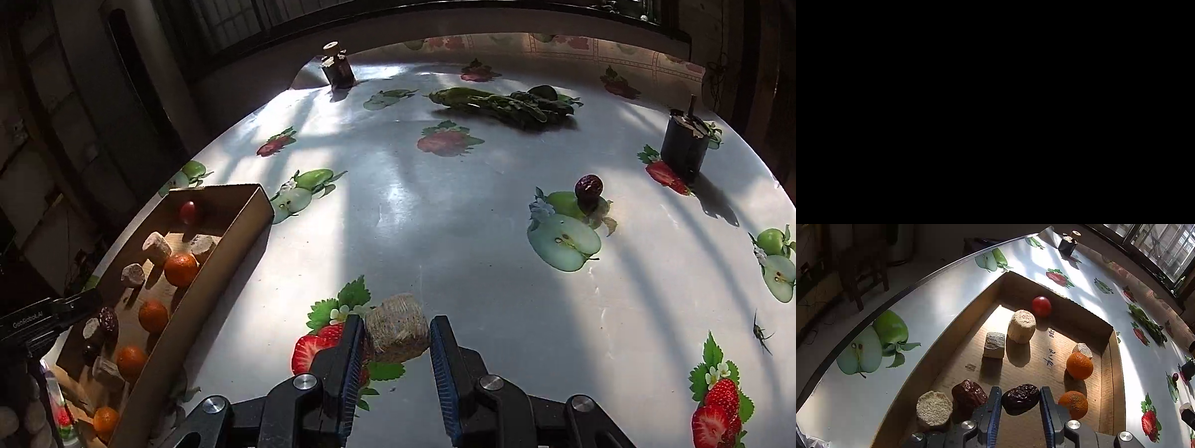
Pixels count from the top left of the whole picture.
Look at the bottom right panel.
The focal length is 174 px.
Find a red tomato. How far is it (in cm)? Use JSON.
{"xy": [1042, 306], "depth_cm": 24.6}
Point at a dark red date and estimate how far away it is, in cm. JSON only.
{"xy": [1020, 399], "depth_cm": 10.8}
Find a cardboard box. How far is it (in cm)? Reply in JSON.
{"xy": [1078, 317], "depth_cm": 26.9}
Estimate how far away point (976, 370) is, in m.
0.175
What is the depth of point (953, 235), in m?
1.293
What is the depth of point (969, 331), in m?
0.201
